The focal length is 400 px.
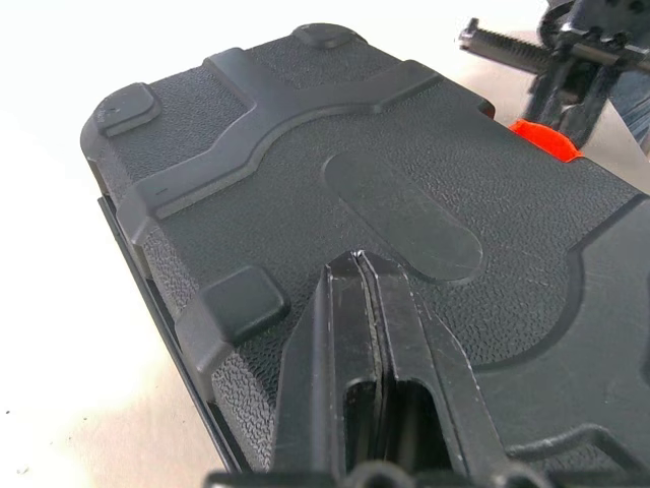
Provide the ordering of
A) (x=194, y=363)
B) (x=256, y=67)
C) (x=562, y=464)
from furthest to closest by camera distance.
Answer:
(x=256, y=67) > (x=194, y=363) > (x=562, y=464)

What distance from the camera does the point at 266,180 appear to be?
0.430 feet

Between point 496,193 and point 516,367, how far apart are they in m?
0.058

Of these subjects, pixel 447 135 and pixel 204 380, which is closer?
pixel 204 380

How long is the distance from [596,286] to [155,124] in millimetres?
157

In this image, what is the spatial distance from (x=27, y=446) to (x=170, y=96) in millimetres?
134

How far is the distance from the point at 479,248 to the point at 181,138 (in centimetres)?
10.9

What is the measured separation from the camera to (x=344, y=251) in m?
0.110

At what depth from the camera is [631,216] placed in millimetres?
125

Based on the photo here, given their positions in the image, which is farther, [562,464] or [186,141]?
[186,141]

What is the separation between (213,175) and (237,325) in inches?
2.19

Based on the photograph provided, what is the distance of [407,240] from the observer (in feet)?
0.386

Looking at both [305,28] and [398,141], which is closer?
[398,141]

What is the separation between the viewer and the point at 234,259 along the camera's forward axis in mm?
114

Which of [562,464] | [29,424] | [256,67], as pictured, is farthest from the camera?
[256,67]

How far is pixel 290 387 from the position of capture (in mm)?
60

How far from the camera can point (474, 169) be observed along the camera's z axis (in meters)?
0.138

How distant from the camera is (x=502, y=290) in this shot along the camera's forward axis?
0.109m

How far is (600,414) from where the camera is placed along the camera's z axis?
3.59 inches

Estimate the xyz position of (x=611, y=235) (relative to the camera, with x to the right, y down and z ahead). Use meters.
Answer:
(0.087, -0.003, 0.121)

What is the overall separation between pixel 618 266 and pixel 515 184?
0.128 feet

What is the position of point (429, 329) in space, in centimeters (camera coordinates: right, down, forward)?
(1.8, 1.5, 6.9)

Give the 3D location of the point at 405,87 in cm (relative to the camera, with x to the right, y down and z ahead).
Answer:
(3.3, -6.5, 16.4)
